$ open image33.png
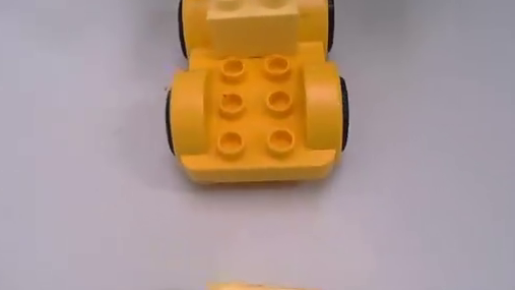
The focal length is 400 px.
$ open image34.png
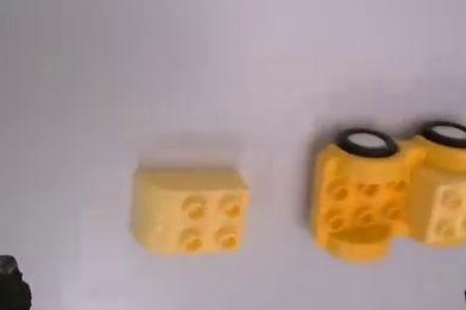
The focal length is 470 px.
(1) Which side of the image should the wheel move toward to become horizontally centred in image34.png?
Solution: left
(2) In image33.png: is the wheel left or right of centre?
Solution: left
